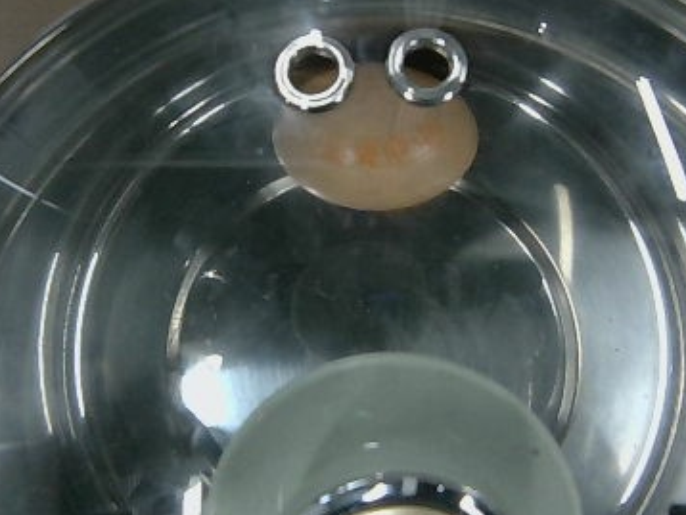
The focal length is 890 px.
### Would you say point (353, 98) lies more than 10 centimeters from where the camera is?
Yep.

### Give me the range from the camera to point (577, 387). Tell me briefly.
Point (577, 387) has a depth from the camera of 28.4 centimeters.

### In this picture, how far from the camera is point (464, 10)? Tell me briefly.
Point (464, 10) has a depth from the camera of 20.3 centimeters.

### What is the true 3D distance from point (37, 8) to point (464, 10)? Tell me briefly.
The distance separating point (37, 8) and point (464, 10) is roughly 18.0 centimeters.

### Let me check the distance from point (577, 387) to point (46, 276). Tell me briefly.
Straight-line distance, point (577, 387) to point (46, 276): 16.5 centimeters.

